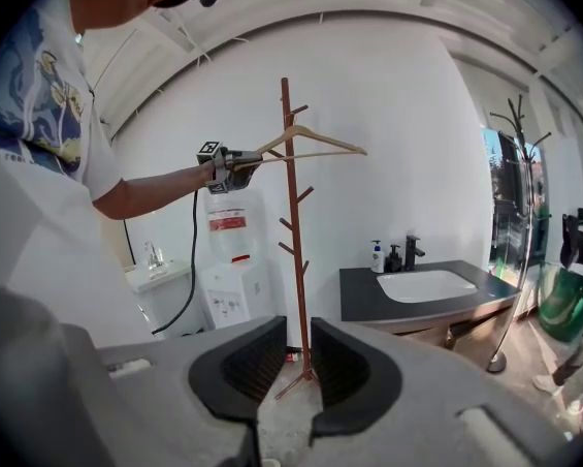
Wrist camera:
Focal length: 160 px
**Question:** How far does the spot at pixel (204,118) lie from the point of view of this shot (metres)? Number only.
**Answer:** 0.973

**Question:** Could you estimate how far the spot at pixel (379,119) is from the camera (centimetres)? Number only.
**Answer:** 68.0

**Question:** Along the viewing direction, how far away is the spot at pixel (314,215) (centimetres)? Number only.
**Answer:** 85.4

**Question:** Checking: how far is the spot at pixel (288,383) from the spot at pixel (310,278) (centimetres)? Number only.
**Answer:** 78.6

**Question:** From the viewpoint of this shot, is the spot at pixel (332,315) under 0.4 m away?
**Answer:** No.

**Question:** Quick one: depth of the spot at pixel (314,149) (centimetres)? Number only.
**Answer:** 80.5

